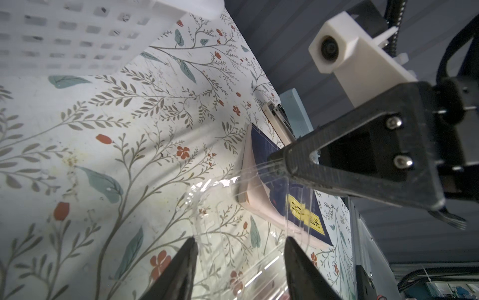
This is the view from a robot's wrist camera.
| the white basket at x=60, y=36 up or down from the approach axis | up |
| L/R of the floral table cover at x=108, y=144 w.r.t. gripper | left |
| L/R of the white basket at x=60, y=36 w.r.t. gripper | left |
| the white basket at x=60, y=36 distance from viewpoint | 3.4 in |
